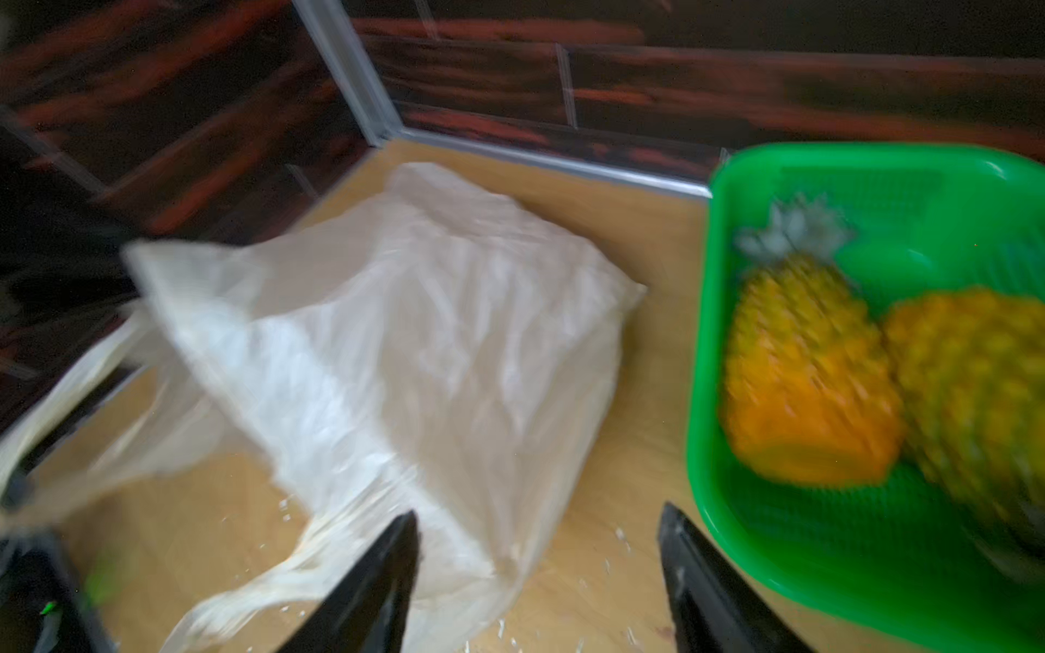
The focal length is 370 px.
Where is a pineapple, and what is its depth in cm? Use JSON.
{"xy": [814, 427], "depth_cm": 22.6}
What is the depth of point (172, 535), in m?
0.389
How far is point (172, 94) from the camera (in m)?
0.536
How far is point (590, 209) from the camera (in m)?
0.520
